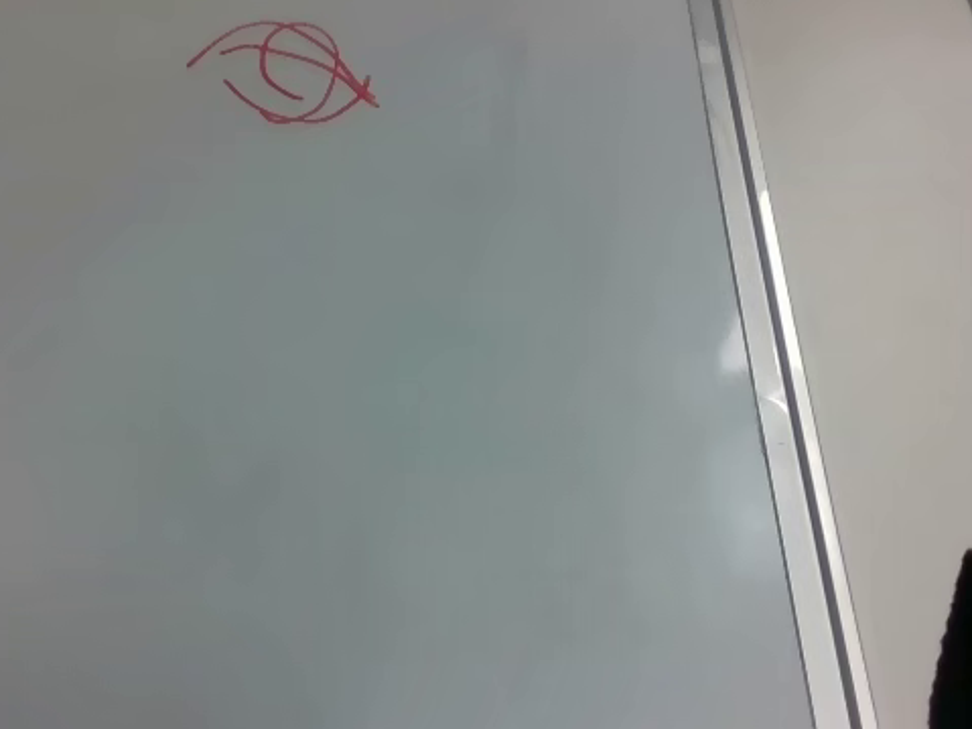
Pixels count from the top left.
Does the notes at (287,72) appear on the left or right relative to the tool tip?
Left.
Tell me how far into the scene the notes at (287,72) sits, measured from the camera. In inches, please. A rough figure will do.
About 20 in.
